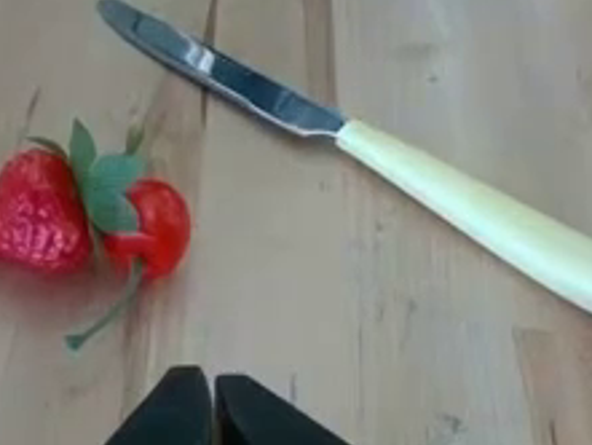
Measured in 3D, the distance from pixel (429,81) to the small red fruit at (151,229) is 136 mm.
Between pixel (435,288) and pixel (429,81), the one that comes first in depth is pixel (435,288).
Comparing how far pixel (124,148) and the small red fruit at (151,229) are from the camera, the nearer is the small red fruit at (151,229).
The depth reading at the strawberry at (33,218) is 212 mm.
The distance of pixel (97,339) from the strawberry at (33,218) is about 35 mm.
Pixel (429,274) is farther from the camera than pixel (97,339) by 38 mm.
